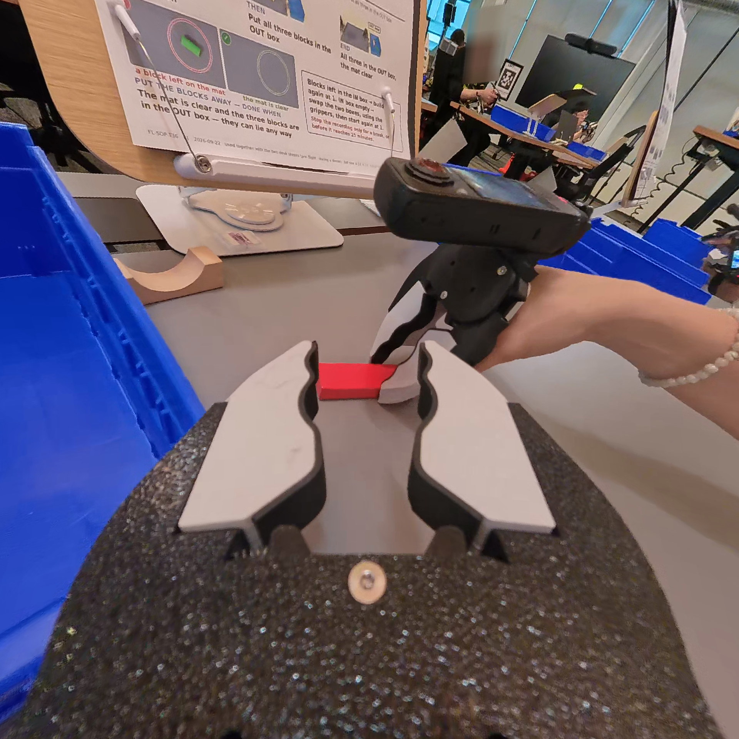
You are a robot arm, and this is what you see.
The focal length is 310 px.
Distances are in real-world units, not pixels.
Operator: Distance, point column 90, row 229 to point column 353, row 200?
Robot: It's about 49.7 centimetres.
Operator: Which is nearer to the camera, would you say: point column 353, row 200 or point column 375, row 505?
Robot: That would be point column 375, row 505.
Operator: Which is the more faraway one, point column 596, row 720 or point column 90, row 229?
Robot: Point column 90, row 229 is further away.
